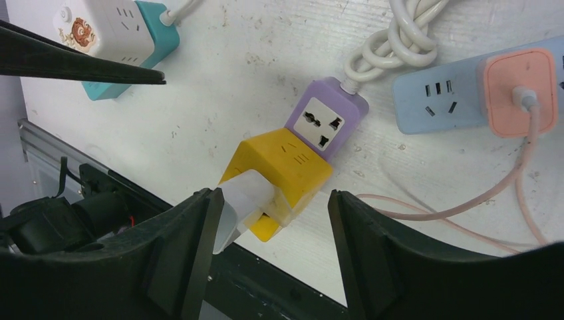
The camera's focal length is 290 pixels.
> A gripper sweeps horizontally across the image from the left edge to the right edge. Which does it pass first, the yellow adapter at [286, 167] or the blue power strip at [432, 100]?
the yellow adapter
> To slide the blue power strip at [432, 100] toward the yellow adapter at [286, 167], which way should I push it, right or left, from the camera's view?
left
